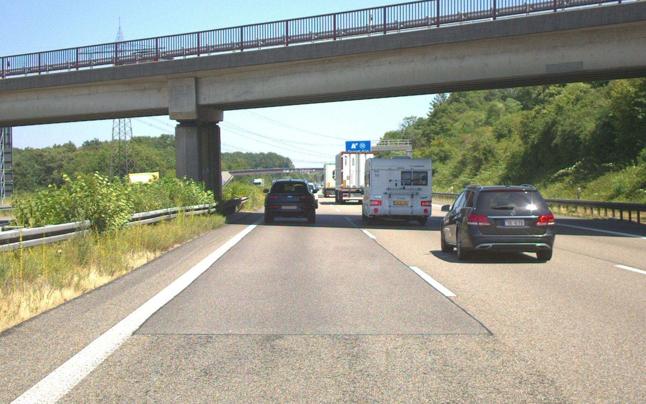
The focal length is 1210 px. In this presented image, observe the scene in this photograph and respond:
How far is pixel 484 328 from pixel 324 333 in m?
1.72

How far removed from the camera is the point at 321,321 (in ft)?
44.1

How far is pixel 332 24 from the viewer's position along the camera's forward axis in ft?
143

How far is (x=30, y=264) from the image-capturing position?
1684cm

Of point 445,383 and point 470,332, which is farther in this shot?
point 470,332

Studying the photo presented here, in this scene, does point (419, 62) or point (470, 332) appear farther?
point (419, 62)

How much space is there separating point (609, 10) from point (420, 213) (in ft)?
33.9

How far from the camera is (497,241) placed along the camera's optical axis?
2182 centimetres

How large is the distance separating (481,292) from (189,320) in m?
5.24

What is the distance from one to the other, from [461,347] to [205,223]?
1031 inches

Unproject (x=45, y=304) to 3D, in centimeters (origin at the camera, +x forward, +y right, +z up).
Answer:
(1470, -336, -123)

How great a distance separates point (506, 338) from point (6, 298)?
629cm

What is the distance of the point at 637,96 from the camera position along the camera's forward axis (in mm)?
68592

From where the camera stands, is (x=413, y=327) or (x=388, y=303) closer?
(x=413, y=327)

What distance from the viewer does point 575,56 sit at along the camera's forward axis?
37.6 m

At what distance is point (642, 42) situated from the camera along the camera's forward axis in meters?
36.2

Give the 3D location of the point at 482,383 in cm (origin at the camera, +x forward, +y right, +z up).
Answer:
(935, 123, -139)

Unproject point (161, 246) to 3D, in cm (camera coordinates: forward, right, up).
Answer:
(2629, -349, -95)

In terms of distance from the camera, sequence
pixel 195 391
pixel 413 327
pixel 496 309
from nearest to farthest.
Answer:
pixel 195 391, pixel 413 327, pixel 496 309

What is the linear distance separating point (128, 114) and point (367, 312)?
147 ft

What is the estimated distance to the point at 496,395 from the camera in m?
8.86

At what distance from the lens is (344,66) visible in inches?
1734

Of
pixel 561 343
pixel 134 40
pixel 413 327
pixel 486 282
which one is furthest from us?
pixel 134 40
